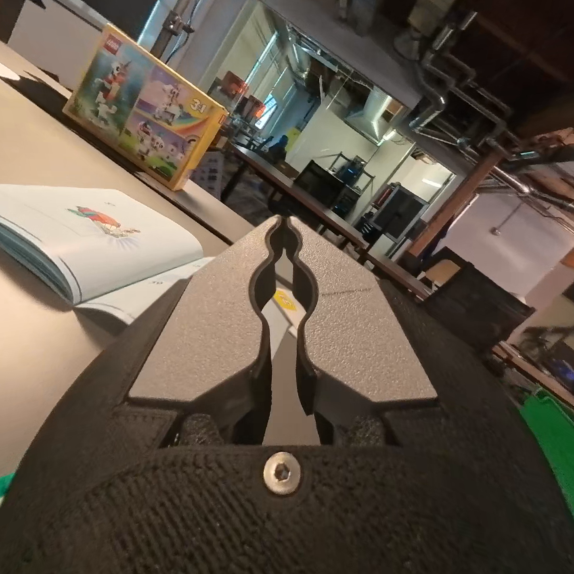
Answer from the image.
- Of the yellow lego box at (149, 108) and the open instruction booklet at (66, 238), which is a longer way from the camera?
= yellow lego box
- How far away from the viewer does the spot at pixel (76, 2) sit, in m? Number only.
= 2.70
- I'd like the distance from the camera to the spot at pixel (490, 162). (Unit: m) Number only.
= 4.48
